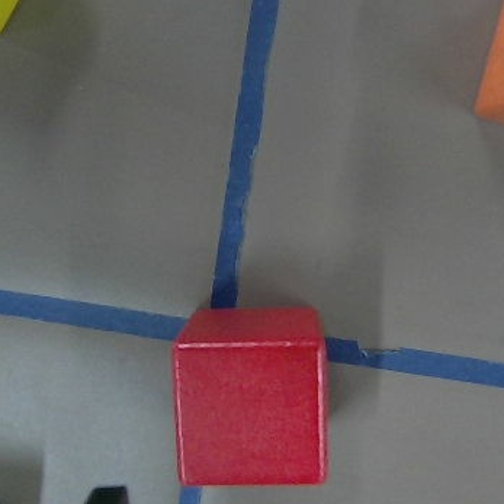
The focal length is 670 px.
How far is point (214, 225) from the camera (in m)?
0.258
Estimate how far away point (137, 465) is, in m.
0.271
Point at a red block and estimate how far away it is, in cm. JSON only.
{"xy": [250, 366], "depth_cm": 21.1}
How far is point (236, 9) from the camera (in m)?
0.247
